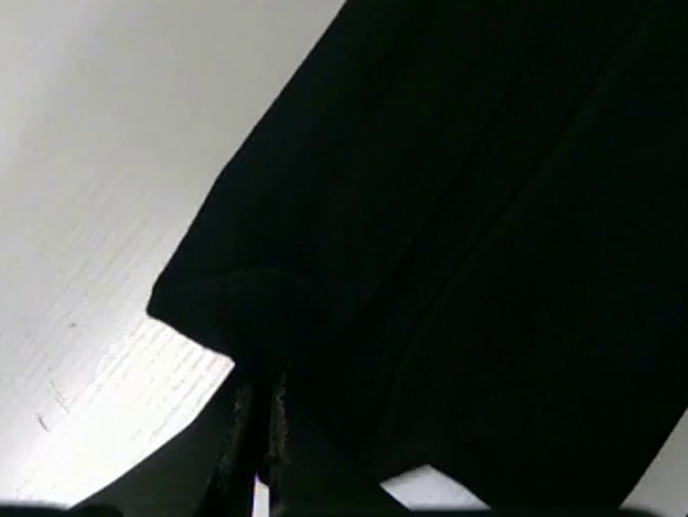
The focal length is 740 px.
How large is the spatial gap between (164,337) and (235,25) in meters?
0.154

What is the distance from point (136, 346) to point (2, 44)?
0.160 metres

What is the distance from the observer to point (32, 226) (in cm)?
34.8

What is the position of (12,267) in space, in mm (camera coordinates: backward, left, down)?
(-346, 160, 4)

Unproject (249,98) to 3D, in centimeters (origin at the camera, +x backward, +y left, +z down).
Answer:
(-35.7, 4.6, -7.7)

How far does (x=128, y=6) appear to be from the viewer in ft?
1.161

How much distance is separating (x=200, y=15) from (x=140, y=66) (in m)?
0.038

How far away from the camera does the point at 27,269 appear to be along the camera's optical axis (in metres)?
0.347

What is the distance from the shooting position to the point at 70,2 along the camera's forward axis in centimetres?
35.2

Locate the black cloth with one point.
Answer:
(540, 168)

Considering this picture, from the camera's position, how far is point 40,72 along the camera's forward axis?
1.148 feet

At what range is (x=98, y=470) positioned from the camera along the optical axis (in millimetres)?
347

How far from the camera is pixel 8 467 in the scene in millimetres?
344

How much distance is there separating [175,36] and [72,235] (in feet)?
0.355

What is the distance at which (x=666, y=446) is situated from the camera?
1.201ft
